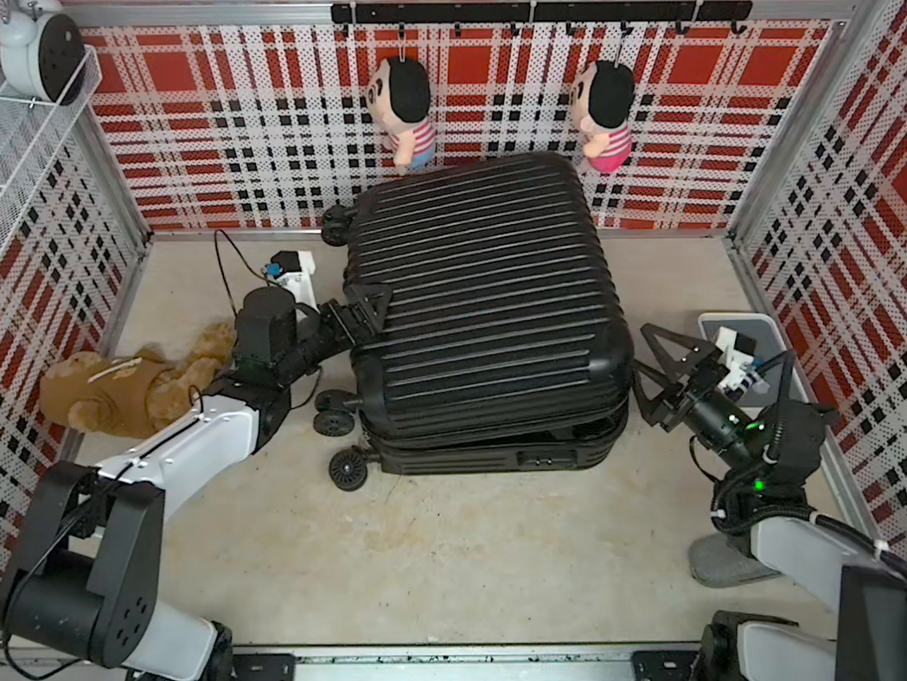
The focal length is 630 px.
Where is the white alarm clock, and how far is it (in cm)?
(43, 53), 80.3 cm
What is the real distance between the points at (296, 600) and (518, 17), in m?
0.852
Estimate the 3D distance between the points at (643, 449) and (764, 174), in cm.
56.7
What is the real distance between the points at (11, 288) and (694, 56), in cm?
108.2
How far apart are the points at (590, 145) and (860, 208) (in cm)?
40.7
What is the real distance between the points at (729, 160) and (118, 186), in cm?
111.9
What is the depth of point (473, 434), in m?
0.785
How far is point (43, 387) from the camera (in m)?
0.937
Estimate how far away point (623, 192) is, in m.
1.240
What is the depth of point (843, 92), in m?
0.989
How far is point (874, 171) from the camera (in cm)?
92.3
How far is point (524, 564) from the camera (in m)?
0.850
